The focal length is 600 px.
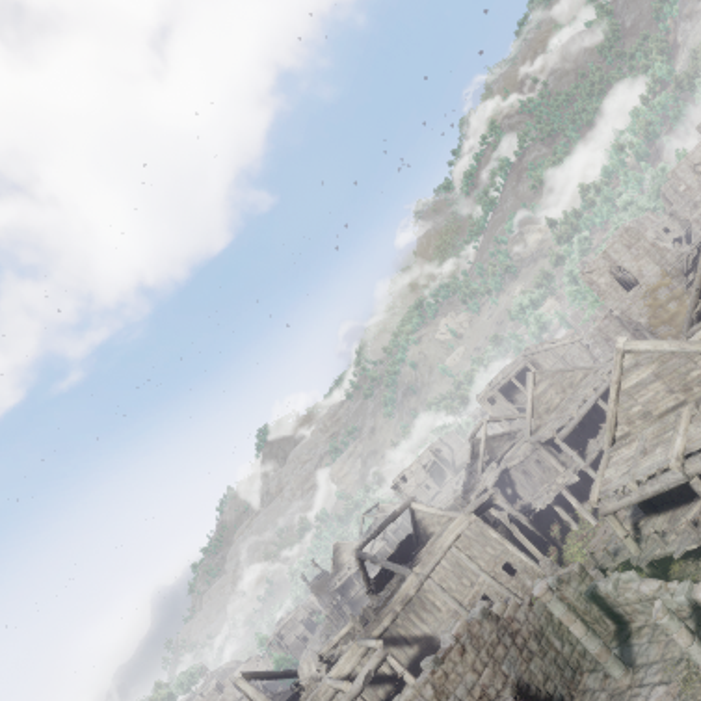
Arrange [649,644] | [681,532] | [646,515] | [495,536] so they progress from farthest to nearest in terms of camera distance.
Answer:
[495,536]
[646,515]
[681,532]
[649,644]

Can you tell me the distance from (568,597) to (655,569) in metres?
3.59

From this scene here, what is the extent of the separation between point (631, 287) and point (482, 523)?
31782 millimetres

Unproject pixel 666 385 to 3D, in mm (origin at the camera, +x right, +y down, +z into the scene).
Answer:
(10962, 1235, 19054)

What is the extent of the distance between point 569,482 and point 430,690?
65.5 feet

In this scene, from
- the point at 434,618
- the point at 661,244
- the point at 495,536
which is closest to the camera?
the point at 434,618

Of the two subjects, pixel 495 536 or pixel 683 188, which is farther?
pixel 683 188

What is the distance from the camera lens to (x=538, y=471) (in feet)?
127

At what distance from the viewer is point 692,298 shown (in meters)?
26.1

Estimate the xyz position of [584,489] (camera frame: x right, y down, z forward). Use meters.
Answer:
(15.11, 9.00, 35.73)

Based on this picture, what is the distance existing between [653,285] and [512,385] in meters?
20.4

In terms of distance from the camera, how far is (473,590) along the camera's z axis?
3147 cm

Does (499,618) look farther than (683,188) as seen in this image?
No

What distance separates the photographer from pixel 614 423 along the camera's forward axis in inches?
849

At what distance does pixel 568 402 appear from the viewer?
38.8 m

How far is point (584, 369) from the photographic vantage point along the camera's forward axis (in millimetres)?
41015

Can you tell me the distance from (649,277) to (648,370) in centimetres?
3242

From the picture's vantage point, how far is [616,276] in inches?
2099

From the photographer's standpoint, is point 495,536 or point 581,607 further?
point 495,536

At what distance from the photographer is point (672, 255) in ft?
158

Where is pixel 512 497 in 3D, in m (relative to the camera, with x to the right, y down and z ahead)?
(12.34, 11.17, 42.83)

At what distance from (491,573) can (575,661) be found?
13.0m

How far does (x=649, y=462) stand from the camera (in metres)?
19.0
